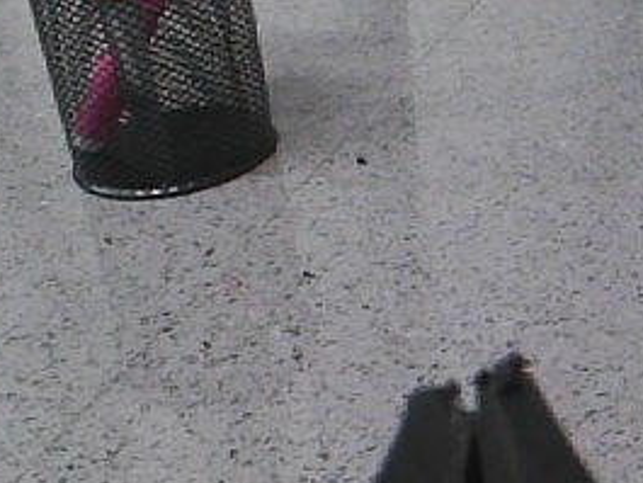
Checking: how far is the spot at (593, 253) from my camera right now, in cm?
38.4 cm
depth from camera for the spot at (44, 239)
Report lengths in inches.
17.8 in
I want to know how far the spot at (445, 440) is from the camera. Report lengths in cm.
9.9 cm
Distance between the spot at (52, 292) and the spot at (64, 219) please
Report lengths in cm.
5.3 cm
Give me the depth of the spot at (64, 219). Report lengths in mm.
465 mm
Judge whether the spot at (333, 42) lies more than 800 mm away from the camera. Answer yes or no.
No
